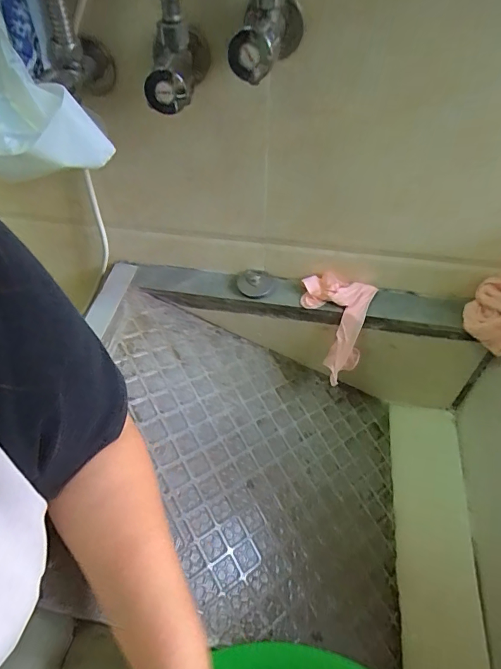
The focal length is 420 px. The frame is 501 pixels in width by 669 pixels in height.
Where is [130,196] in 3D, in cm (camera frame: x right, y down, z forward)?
(-13.5, -15.5, 47.6)

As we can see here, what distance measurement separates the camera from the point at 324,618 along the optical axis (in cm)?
42.0

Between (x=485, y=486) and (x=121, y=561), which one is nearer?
(x=121, y=561)

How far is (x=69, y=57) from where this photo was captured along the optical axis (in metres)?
0.335

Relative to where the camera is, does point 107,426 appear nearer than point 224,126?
Yes

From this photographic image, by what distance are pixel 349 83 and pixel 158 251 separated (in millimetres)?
308

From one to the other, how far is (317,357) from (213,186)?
0.264 meters

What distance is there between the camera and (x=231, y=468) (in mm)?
468

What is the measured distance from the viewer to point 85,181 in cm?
45.5

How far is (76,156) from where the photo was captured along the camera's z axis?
0.303 metres

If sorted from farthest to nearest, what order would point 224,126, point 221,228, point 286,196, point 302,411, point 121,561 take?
point 302,411 → point 221,228 → point 286,196 → point 224,126 → point 121,561

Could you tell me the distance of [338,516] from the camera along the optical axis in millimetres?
499

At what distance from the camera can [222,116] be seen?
14.75 inches

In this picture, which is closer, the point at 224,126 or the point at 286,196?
the point at 224,126

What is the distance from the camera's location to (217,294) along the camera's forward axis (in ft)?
1.706

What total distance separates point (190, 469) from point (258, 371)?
0.529 feet

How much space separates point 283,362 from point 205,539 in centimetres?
25.1

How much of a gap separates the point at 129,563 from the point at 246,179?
358 mm

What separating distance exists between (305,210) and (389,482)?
36.6 centimetres

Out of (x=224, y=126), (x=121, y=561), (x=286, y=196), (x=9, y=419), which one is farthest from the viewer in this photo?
(x=286, y=196)

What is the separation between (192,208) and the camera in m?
0.479

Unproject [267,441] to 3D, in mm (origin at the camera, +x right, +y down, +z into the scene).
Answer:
(21, 128, 507)

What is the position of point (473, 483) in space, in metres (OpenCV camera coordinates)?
(0.300, 0.200, 0.569)
